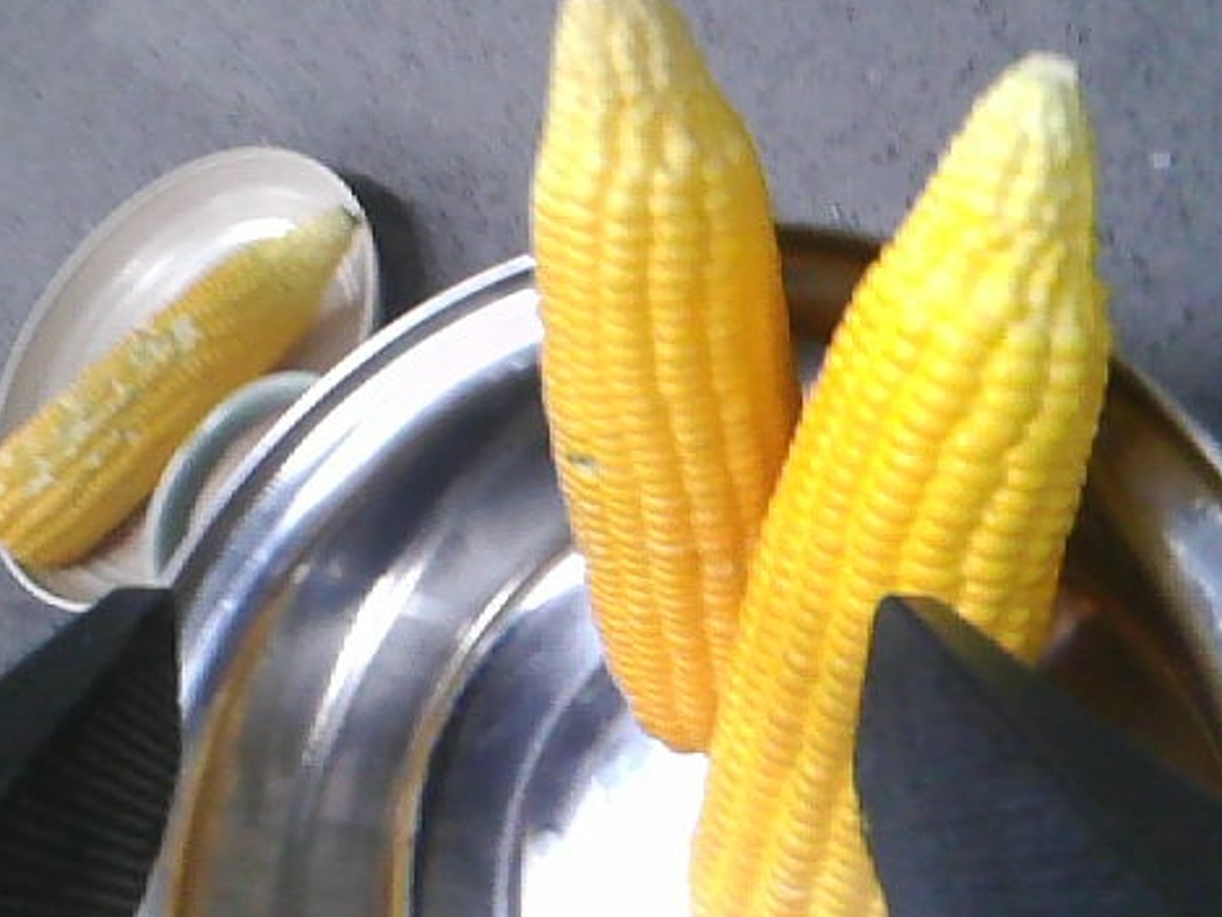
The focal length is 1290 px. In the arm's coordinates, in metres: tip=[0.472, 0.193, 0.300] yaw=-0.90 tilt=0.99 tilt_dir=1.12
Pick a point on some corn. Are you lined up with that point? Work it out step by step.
Corn: pixel (931, 480)
Where the gripper would land if lowered straight down: (1074, 905)
Offset right in the image ≈ 0.022 m (measured parallel to the ground, though from here the point appears left of the landing spot)
Offset up in the image ≈ 0.042 m
Image right, in the arm's axes = (cos(yaw), sin(yaw)) = (cos(-0.90), sin(-0.90)) = (0.622, -0.783)
Image up, in the arm's axes = (-sin(yaw), cos(yaw)) = (0.783, 0.622)
Move = offset right × image right + offset up × image up = 0.022 × (0.622, -0.783) + 0.042 × (0.783, 0.622) = (0.047, 0.009) m
Goal = tip + move = (0.472, 0.193) + (0.047, 0.009) = (0.519, 0.202) m
Distance to move = √(0.047² + 0.009²) = 0.048 m
Lined up (within 0.02 m)? 0.048 ≥ 0.02, so no
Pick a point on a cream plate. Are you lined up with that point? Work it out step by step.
Cream plate: pixel (225, 201)
Where the gripper would land if lowered straight down: (1074, 905)
Offset right in the image ≈ -0.280 m
Offset up in the image ≈ 0.279 m
Image right, in the arm's axes = (cos(yaw), sin(yaw)) = (cos(-0.90), sin(-0.90)) = (0.622, -0.783)
Image up, in the arm's axes = (-sin(yaw), cos(yaw)) = (0.783, 0.622)
Move = offset right × image right + offset up × image up = -0.280 × (0.622, -0.783) + 0.279 × (0.783, 0.622) = (0.044, 0.393) m
Goal = tip + move = (0.472, 0.193) + (0.044, 0.393) = (0.516, 0.586) m
Distance to move = √(0.044² + 0.393²) = 0.395 m
Lined up (within 0.02 m)? 0.395 ≥ 0.02, so no
